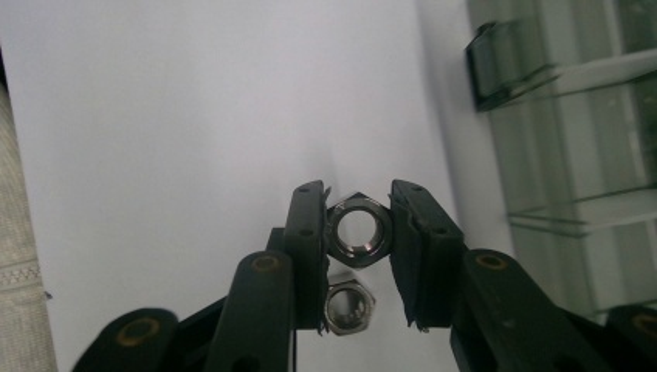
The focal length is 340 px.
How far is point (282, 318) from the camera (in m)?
0.05
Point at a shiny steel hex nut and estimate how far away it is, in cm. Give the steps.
Location: (349, 301)
Edge pixels: (343, 280), (356, 332)
Size in pixels = √((356 − 343)² + (332 − 280)²) = 54 px
Actual size ≈ 2.0 cm
Distance from the camera = focal length × actual size ÷ size in pixels = 340 × 2.0 ÷ 54 = 12.6 cm
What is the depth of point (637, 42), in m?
0.14
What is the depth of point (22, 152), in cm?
13.7
